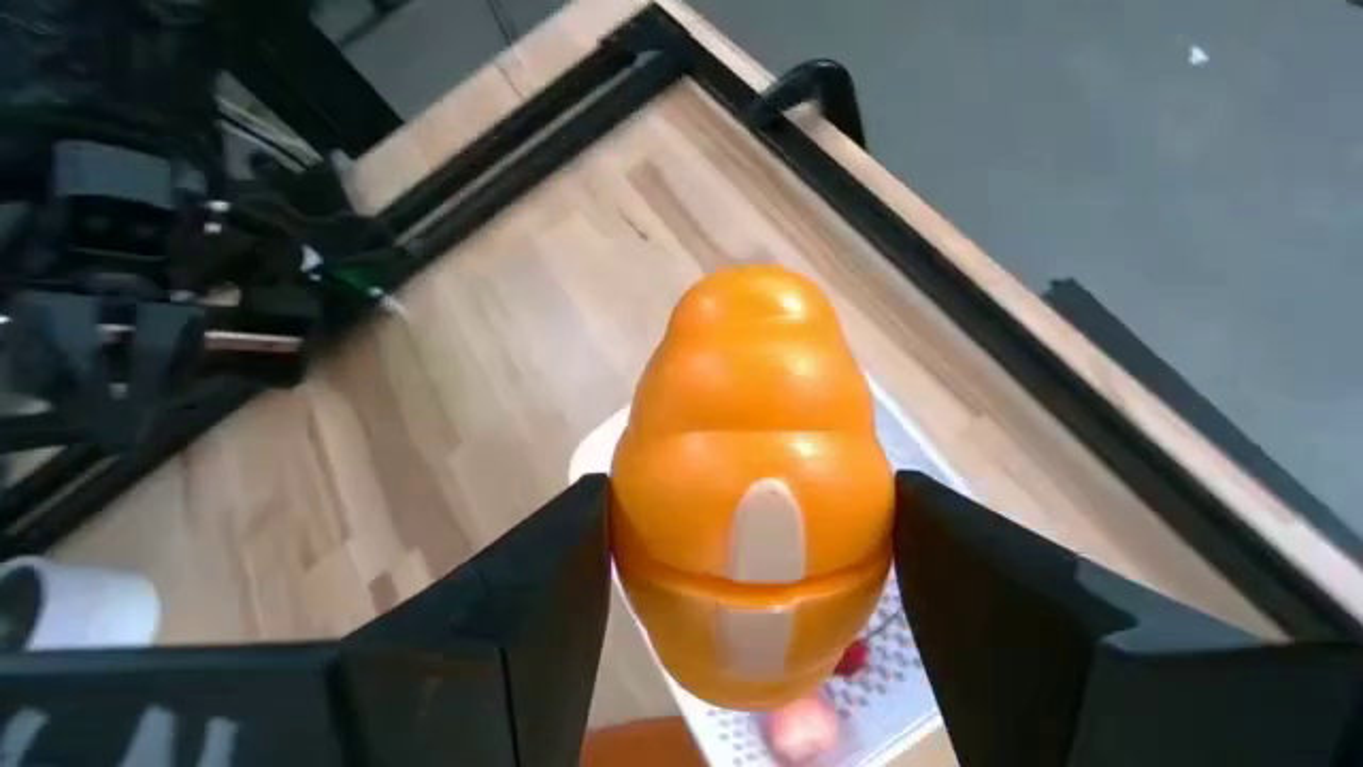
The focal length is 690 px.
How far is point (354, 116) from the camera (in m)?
0.959
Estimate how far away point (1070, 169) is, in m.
1.373
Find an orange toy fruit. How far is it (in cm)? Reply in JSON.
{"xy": [750, 471], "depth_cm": 9.1}
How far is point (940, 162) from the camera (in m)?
1.473
